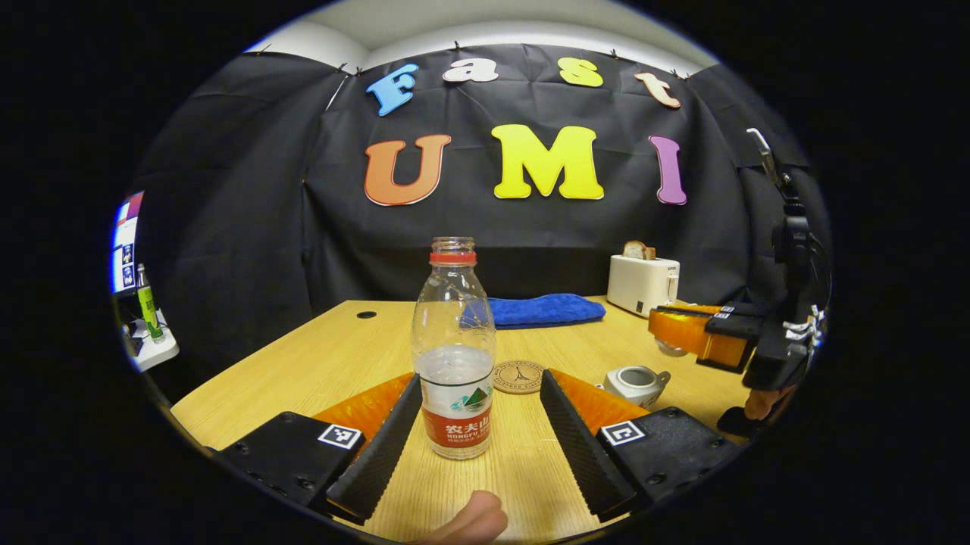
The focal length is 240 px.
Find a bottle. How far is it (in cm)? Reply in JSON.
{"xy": [452, 326], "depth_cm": 13.8}
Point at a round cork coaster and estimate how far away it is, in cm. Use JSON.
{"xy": [517, 375], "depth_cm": 30.1}
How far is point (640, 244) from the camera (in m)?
0.56
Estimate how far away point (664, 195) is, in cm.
60.4
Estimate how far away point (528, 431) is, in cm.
19.4
